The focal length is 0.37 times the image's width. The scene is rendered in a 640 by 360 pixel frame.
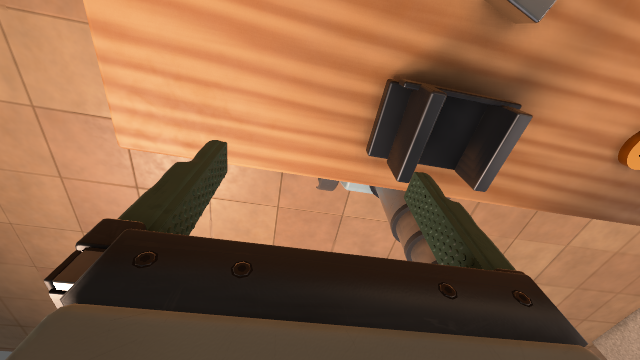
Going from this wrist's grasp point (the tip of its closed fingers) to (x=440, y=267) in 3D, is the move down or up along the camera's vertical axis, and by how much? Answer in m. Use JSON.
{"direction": "down", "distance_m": 0.029}

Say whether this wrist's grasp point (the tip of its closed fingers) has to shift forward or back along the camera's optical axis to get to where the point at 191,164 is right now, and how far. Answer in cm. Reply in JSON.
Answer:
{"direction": "back", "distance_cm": 4.0}

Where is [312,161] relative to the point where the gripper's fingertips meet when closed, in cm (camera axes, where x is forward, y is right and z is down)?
(25.3, -1.3, -2.5)

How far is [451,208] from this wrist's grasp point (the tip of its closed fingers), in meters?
0.072

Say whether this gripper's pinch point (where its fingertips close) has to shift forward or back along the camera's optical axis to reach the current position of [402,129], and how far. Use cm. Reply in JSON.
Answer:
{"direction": "forward", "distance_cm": 18.7}

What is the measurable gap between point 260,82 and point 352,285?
0.336m

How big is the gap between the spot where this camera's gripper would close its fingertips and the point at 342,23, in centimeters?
24.6

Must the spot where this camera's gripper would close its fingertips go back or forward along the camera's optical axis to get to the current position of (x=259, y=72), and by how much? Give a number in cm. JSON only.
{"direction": "forward", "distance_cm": 18.3}

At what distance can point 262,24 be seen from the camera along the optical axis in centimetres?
30.8

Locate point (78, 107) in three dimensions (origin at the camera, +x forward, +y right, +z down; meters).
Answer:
(1.136, -1.090, -0.327)

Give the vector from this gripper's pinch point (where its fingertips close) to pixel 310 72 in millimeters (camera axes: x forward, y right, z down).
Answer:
(185, -14, -139)

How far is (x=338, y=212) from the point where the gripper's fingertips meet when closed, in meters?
1.341

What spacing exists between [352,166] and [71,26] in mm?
1298

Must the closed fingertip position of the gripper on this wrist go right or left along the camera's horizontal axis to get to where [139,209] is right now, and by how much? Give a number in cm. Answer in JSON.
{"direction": "left", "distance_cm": 6.1}

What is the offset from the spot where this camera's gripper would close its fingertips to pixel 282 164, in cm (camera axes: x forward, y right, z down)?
(25.5, -6.2, -2.0)

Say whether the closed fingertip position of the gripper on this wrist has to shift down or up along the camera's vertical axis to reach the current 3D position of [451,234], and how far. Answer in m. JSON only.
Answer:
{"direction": "down", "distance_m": 0.029}

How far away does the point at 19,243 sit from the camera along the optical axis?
155.0cm

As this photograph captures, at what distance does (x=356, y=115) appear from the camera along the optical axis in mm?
369

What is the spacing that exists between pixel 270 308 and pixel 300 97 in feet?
1.100

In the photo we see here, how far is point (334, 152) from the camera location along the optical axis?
0.399 m
